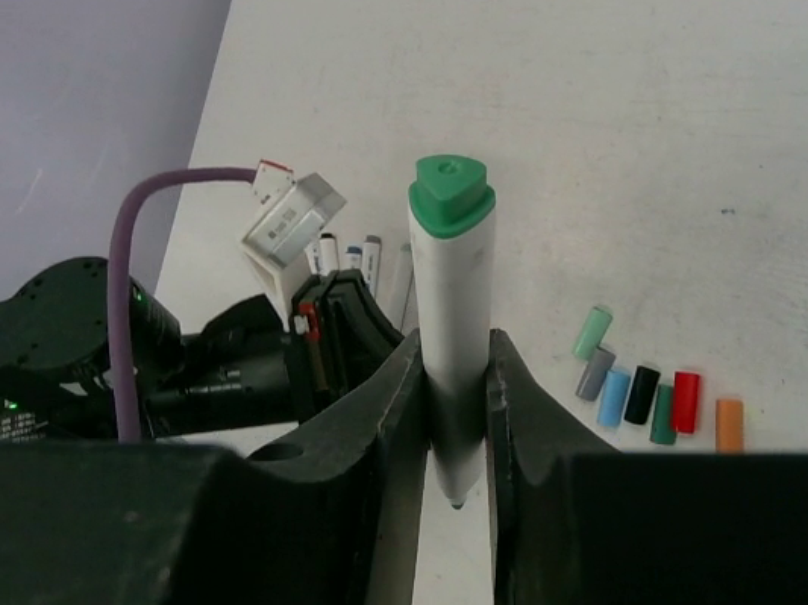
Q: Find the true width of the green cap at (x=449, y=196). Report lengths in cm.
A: 1.3 cm
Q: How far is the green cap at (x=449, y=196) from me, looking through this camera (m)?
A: 0.083 m
